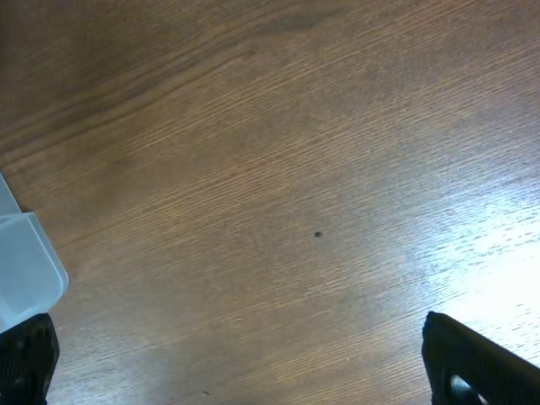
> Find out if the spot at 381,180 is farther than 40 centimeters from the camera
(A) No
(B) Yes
A
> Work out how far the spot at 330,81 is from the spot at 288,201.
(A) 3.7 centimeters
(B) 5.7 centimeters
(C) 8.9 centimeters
C
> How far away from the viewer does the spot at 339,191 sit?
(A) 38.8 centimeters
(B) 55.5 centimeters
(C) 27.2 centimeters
C
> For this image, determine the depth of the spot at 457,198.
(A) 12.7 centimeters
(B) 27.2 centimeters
B
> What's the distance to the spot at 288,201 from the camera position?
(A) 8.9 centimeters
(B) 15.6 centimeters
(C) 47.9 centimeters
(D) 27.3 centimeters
D
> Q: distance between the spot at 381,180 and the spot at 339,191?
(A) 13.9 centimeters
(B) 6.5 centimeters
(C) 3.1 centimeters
C
